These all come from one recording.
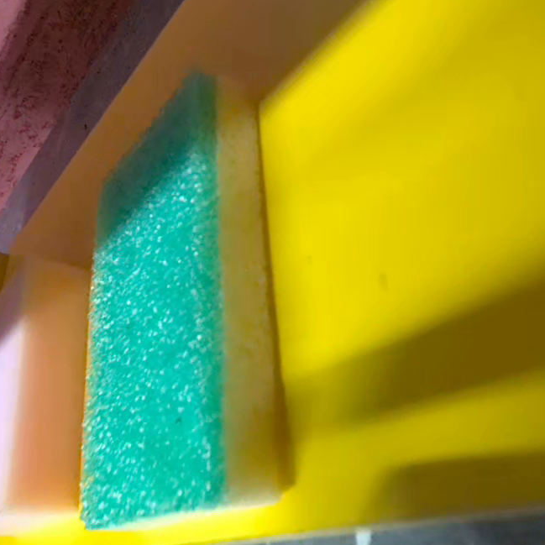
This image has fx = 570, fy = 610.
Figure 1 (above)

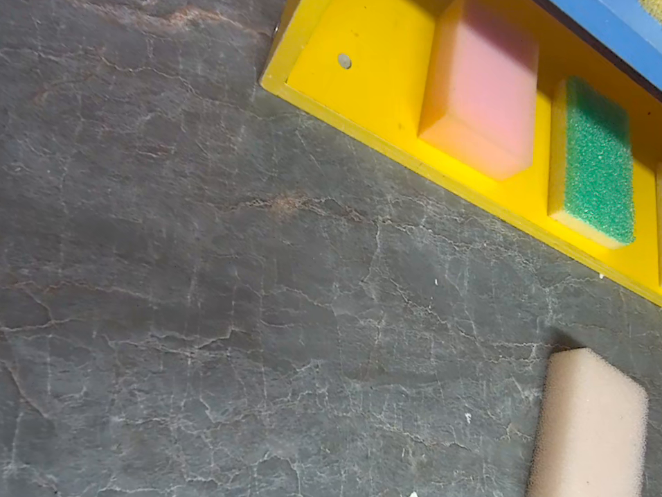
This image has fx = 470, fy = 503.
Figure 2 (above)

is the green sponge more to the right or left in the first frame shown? left
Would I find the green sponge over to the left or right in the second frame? right
